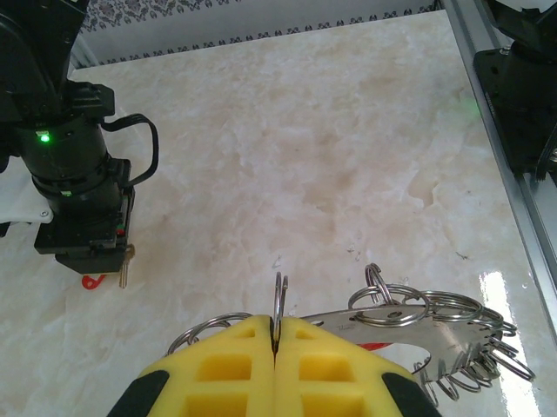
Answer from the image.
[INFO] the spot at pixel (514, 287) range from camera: 10.7 in.
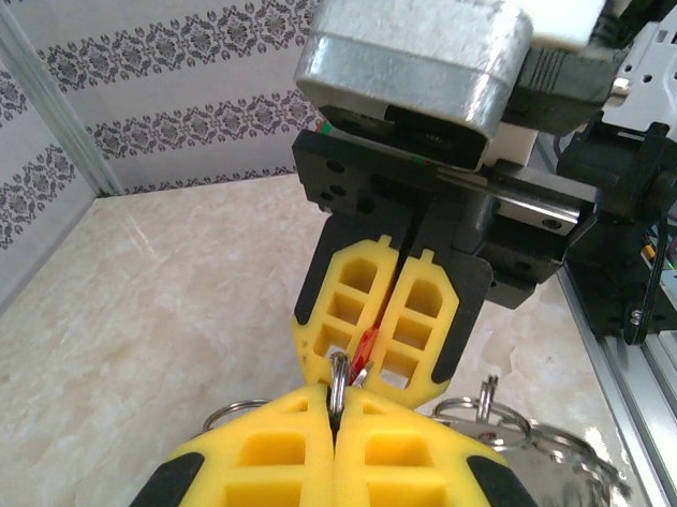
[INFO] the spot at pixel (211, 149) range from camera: 29.9 in.
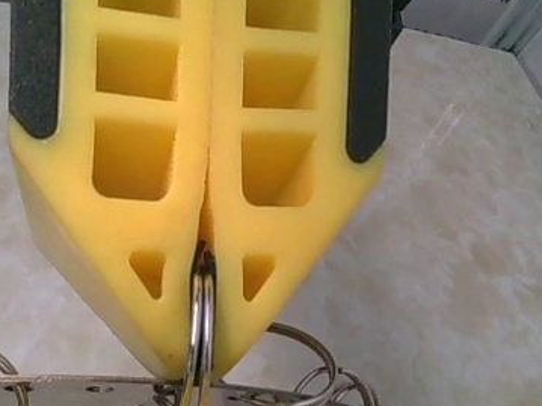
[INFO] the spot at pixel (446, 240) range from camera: 20.9 in.
